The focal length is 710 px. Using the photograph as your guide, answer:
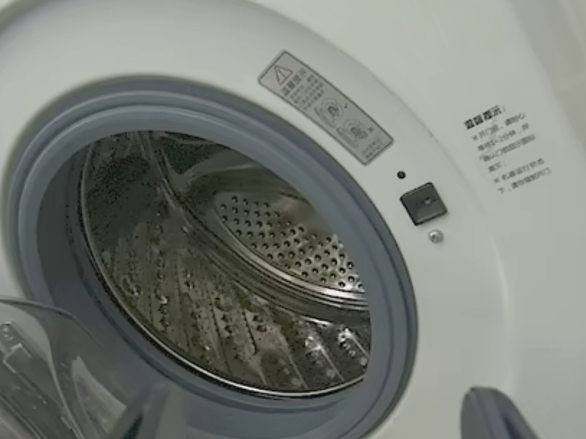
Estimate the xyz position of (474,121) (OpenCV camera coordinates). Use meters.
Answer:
(0.089, -0.047, 0.355)

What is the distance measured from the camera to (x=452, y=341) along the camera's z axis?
0.45m

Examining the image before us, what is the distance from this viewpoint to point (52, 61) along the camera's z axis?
0.44 meters

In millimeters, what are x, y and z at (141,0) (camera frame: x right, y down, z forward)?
(-82, -118, 400)

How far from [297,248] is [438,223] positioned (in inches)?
14.50

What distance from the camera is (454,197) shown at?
0.40 metres

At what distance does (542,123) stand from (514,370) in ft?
0.53

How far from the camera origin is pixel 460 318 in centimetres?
43.7

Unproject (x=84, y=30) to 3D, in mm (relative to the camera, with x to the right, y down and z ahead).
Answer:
(-121, -108, 424)

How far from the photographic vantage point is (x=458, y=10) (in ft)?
1.09

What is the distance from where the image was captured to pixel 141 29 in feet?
1.35

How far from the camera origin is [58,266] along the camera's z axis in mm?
571

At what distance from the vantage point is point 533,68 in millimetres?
334

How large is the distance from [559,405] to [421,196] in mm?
156

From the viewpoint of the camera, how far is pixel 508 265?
0.39m
